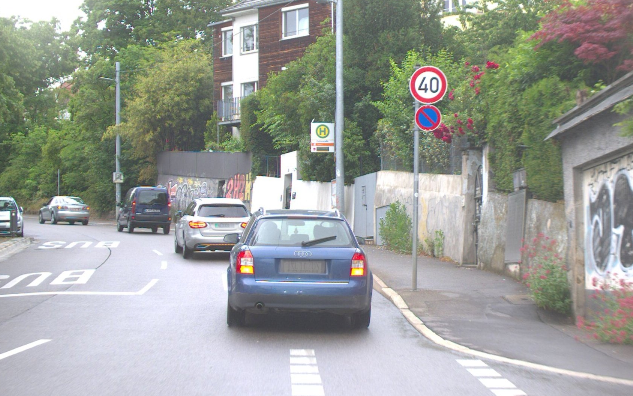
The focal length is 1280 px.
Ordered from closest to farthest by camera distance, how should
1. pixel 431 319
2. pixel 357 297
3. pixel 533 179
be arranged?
pixel 357 297 < pixel 431 319 < pixel 533 179

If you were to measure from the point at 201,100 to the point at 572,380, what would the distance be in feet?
188

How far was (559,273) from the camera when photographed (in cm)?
1802

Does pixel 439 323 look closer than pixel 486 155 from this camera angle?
Yes

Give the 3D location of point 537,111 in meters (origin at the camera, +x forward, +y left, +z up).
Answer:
(21.30, -3.67, 1.43)

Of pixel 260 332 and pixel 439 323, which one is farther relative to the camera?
pixel 439 323

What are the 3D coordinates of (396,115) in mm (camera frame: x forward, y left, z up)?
(33164, -2076, 2114)

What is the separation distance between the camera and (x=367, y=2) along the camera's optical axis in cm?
4001

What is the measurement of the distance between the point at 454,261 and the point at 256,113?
27.1m

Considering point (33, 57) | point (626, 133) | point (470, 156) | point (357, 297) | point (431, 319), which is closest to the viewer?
point (357, 297)

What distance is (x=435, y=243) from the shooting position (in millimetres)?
29942

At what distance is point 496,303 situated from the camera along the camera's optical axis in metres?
19.0

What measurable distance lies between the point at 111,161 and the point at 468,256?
161 ft

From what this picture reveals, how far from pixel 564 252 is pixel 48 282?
9.30m

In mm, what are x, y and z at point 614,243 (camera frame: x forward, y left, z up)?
(16832, -3912, -586)

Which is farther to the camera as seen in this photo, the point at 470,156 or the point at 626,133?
the point at 470,156

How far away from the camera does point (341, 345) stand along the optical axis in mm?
13797

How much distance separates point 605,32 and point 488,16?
28.7 metres

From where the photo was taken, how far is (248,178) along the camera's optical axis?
55.6 metres

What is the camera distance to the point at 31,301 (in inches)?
739

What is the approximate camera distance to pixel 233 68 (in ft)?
220

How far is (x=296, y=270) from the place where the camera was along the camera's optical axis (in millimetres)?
14284

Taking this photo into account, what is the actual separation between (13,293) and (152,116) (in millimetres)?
47192
